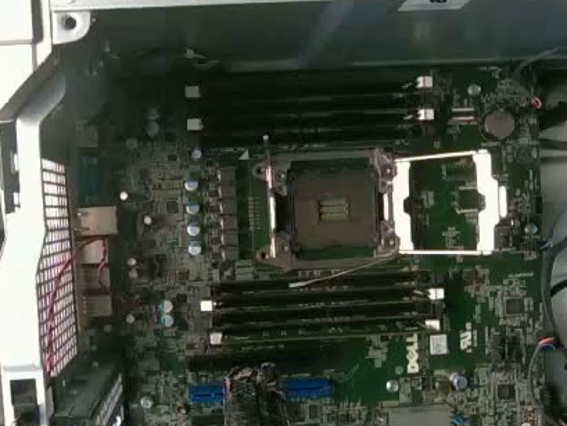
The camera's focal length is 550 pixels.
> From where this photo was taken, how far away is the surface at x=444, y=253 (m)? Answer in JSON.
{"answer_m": 0.363}
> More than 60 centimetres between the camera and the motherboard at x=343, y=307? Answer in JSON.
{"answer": false}
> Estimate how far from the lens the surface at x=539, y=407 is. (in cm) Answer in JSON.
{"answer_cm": 37.9}
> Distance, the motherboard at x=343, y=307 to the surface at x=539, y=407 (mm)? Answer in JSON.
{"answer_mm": 151}
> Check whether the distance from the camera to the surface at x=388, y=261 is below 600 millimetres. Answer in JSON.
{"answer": true}
